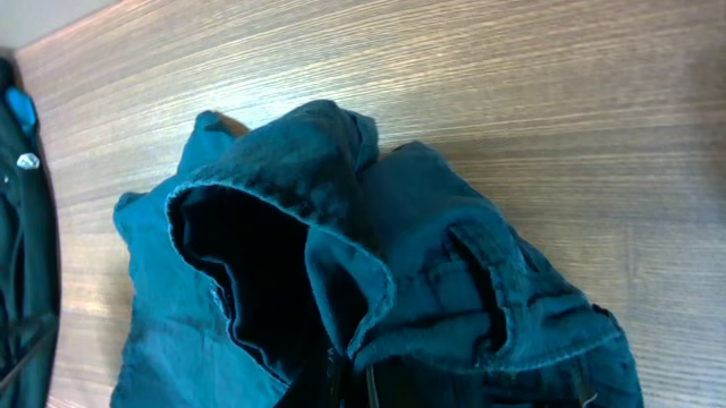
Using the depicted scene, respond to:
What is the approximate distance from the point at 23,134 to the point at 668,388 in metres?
0.740

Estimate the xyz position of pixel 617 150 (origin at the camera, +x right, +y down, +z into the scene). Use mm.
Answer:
(156, -32, 220)

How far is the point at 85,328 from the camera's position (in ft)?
1.507

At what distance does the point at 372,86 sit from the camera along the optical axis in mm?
291

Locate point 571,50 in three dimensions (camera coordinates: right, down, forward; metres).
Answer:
(0.134, -0.097, 0.231)

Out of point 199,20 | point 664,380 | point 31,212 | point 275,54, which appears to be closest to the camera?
point 664,380

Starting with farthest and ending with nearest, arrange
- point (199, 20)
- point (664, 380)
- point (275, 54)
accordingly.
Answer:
point (199, 20) → point (275, 54) → point (664, 380)

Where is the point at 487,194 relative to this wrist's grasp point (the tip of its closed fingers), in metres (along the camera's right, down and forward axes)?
(0.088, -0.041, 0.157)

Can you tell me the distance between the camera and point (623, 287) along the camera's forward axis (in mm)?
218

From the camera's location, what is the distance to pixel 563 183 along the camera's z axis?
23.2 centimetres

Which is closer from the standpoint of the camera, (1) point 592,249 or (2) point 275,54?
(1) point 592,249

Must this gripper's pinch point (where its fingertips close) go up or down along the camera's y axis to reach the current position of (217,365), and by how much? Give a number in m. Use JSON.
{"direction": "down", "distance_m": 0.112}

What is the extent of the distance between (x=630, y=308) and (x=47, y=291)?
63.1 cm

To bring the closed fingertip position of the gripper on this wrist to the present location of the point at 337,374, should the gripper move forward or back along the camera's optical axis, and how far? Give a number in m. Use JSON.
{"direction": "back", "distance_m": 0.030}

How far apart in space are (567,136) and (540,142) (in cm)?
1.6

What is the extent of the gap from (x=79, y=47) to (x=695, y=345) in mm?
677

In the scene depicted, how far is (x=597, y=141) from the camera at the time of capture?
22.5 centimetres

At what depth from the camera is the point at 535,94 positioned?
24.0cm

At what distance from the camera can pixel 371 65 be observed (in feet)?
0.958

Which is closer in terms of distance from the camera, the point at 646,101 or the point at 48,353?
the point at 646,101

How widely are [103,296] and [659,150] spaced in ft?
1.828

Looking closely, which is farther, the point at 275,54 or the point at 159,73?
the point at 159,73

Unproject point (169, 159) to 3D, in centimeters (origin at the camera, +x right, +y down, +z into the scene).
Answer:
(-20.5, -4.7, 39.5)

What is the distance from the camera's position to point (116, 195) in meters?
0.436

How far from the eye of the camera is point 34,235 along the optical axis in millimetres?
483

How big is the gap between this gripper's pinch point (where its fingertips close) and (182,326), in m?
0.324

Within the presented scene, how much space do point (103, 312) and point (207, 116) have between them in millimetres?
283
